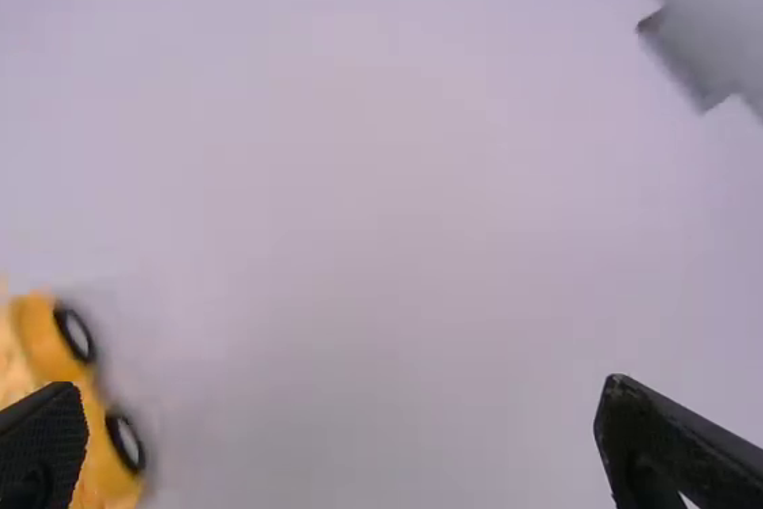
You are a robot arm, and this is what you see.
Prompt: Q: lateral offset of the car at (33, 342) from the end effector's fingertips.
a: 10.9 centimetres to the left
b: 10.9 centimetres to the right
Response: a

Prompt: Tool tip moves 15 centimetres along its heading. Still short of the car at (33, 342) afterwards?
a: Yes
b: No
Response: b

